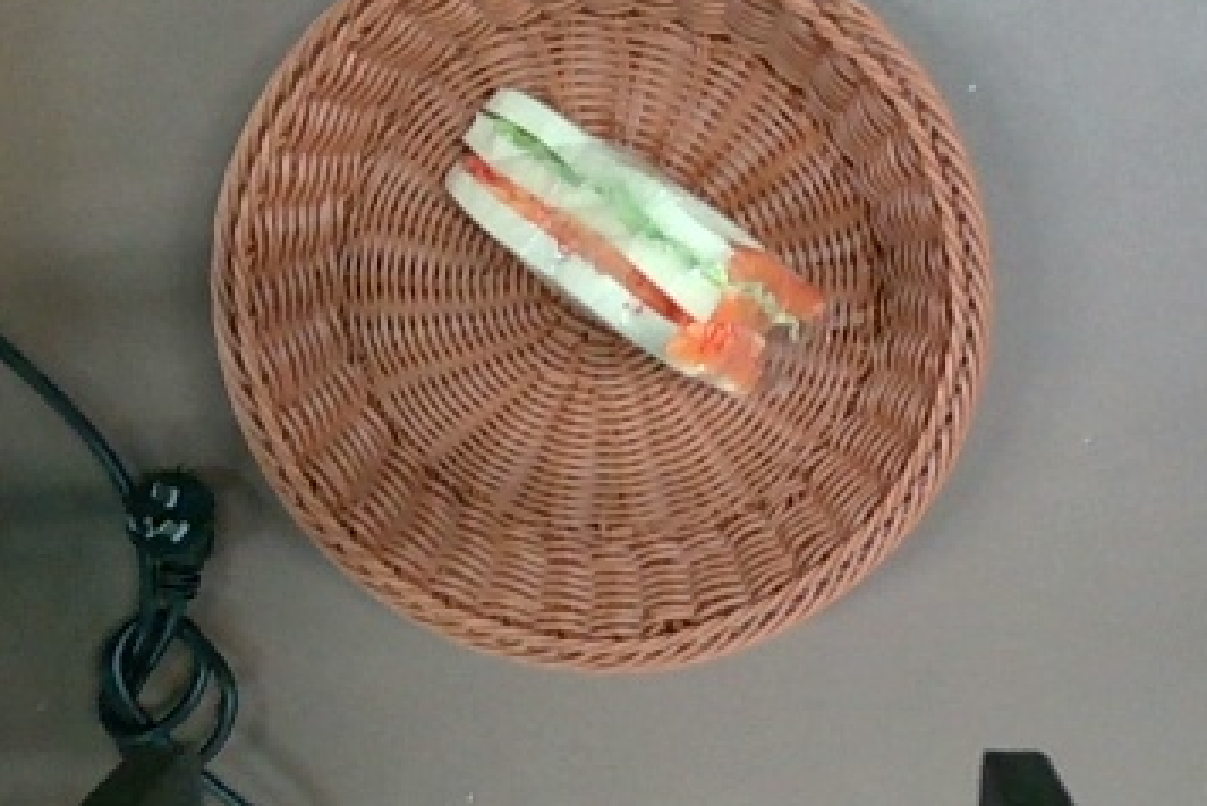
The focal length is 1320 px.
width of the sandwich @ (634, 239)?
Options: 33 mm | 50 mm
50 mm
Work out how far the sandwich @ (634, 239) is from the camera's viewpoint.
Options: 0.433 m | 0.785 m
0.433 m
